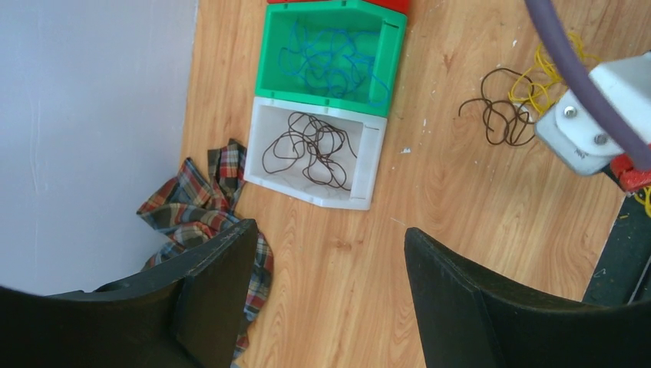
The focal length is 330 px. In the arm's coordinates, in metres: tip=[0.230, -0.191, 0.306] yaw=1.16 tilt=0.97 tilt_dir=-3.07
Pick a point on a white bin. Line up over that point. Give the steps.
White bin: pixel (370, 165)
Where the gripper would land: (471, 193)
Offset right in the picture ≈ -0.114 m
Offset up in the picture ≈ 0.032 m
Picture right, in the arm's axes = (cos(yaw), sin(yaw)) = (cos(1.16), sin(1.16)) = (0.399, 0.917)
Picture up, in the arm's axes = (-sin(yaw), cos(yaw)) = (-0.917, 0.399)
Move = offset right × picture right + offset up × picture up = -0.114 × (0.399, 0.917) + 0.032 × (-0.917, 0.399) = (-0.075, -0.092) m
Target = tip + move = (0.230, -0.191) + (-0.075, -0.092) = (0.155, -0.283) m
Length of the move = √((-0.075)² + (-0.092)²) = 0.119 m
Lined up before moving (within 0.02 m)? 0.119 ≥ 0.02, so no
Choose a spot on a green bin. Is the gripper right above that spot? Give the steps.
Green bin: pixel (393, 54)
Where the gripper would land: (471, 193)
Offset right in the picture ≈ -0.086 m
Offset up in the picture ≈ 0.164 m
Picture right, in the arm's axes = (cos(yaw), sin(yaw)) = (cos(1.16), sin(1.16)) = (0.399, 0.917)
Picture up, in the arm's axes = (-sin(yaw), cos(yaw)) = (-0.917, 0.399)
Move = offset right × picture right + offset up × picture up = -0.086 × (0.399, 0.917) + 0.164 × (-0.917, 0.399) = (-0.185, -0.013) m
Target = tip + move = (0.230, -0.191) + (-0.185, -0.013) = (0.045, -0.204) m
Length of the move = √((-0.185)² + (-0.013)²) = 0.185 m
Lined up (within 0.02 m)? 0.185 ≥ 0.02, so no
